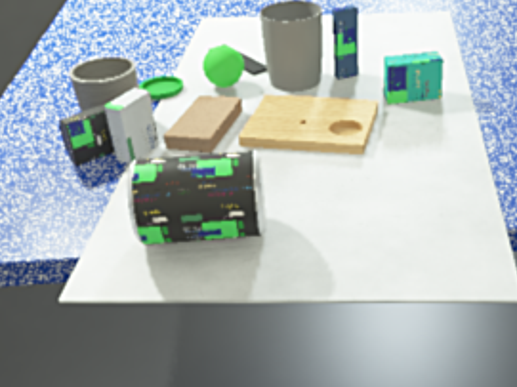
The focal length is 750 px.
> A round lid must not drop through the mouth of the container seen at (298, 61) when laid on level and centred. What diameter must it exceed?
7.2cm
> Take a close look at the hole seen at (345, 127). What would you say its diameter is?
3.7cm
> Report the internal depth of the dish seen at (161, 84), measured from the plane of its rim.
0.6cm
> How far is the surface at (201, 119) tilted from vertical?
90°
